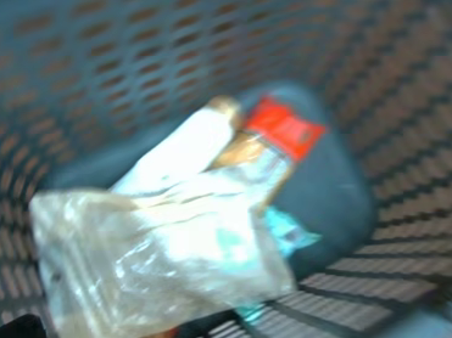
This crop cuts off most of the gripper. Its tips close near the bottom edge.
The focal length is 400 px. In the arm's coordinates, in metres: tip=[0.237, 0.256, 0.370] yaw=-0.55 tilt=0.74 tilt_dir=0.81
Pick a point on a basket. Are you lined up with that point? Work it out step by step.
Basket: pixel (34, 75)
Where the gripper would land, going straight down: (189, 311)
Offset right in the picture ≈ -0.128 m
Offset up in the picture ≈ 0.171 m
Picture right, in the arm's axes = (cos(yaw), sin(yaw)) = (cos(-0.55), sin(-0.55)) = (0.853, -0.523)
Picture up, in the arm's axes = (-sin(yaw), cos(yaw)) = (0.523, 0.853)
Move = offset right × picture right + offset up × picture up = -0.128 × (0.853, -0.523) + 0.171 × (0.523, 0.853) = (-0.020, 0.213) m
New position = tip + move = (0.237, 0.256) + (-0.020, 0.213) = (0.217, 0.469) m
Length of the move = √((-0.020)² + 0.213²) = 0.214 m
Lined up (within 0.02 m)? 0.214 ≥ 0.02, so no
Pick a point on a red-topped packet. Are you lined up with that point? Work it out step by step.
Red-topped packet: pixel (275, 140)
Where the gripper would land, going straight down: (189, 311)
Offset right in the picture ≈ 0.087 m
Offset up in the picture ≈ 0.183 m
Picture right, in the arm's axes = (cos(yaw), sin(yaw)) = (cos(-0.55), sin(-0.55)) = (0.853, -0.523)
Picture up, in the arm's axes = (-sin(yaw), cos(yaw)) = (0.523, 0.853)
Move = offset right × picture right + offset up × picture up = 0.087 × (0.853, -0.523) + 0.183 × (0.523, 0.853) = (0.170, 0.111) m
New position = tip + move = (0.237, 0.256) + (0.170, 0.111) = (0.407, 0.367) m
Length of the move = √(0.170² + 0.111²) = 0.203 m
Lined up (within 0.02 m)? 0.203 ≥ 0.02, so no
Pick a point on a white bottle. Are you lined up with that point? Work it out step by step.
White bottle: pixel (187, 152)
Where the gripper would land, going straight down: (189, 311)
Offset right in the picture ≈ -0.010 m
Offset up in the picture ≈ 0.163 m
Picture right, in the arm's axes = (cos(yaw), sin(yaw)) = (cos(-0.55), sin(-0.55)) = (0.853, -0.523)
Picture up, in the arm's axes = (-sin(yaw), cos(yaw)) = (0.523, 0.853)
Move = offset right × picture right + offset up × picture up = -0.010 × (0.853, -0.523) + 0.163 × (0.523, 0.853) = (0.077, 0.144) m
New position = tip + move = (0.237, 0.256) + (0.077, 0.144) = (0.314, 0.400) m
Length of the move = √(0.077² + 0.144²) = 0.163 m
Lined up (within 0.02 m)? 0.163 ≥ 0.02, so no
